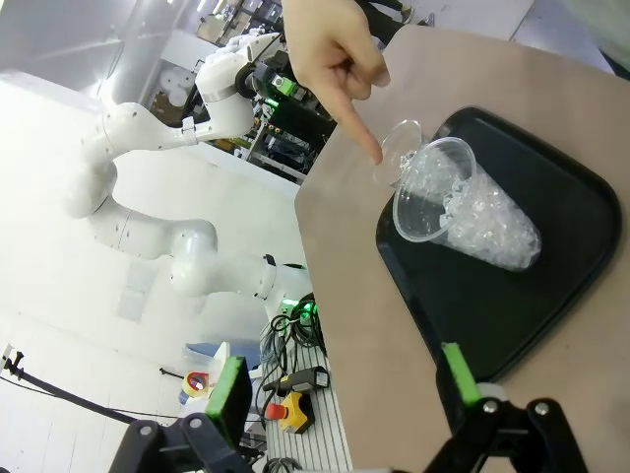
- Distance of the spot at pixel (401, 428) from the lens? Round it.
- around 0.40 meters
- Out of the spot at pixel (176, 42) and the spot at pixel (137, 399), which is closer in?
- the spot at pixel (137, 399)
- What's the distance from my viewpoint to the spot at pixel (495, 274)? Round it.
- around 0.36 meters
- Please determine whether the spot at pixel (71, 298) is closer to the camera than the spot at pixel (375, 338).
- no
